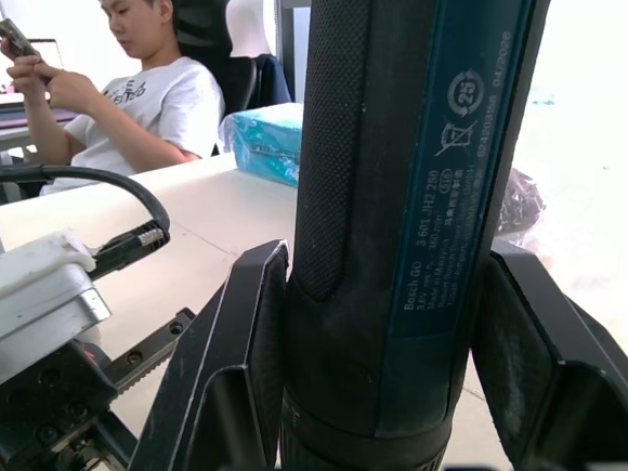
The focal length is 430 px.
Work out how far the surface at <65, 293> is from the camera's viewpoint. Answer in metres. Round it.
0.10 metres

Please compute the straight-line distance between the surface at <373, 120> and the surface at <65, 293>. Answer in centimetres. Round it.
8 centimetres

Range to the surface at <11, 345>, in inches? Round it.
4 inches

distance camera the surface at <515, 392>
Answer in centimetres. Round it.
7 centimetres

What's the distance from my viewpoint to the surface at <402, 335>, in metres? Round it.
0.07 metres

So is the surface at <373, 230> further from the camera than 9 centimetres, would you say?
no

